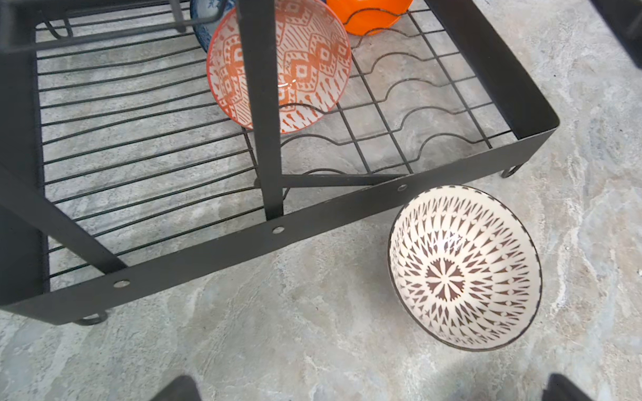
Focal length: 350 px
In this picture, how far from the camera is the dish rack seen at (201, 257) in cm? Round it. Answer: 24 centimeters.
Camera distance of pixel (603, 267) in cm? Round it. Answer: It's about 30 centimeters away.
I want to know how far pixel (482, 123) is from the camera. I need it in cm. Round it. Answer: About 37 centimeters.
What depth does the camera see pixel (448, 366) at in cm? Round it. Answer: I'd estimate 27 centimeters.
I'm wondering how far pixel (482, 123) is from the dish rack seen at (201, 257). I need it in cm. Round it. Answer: Somewhere around 30 centimeters.
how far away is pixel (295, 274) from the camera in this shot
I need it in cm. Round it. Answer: About 29 centimeters from the camera.
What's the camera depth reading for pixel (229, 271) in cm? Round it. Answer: 29 centimeters, roughly.
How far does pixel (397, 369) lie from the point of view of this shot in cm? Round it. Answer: I'd estimate 27 centimeters.
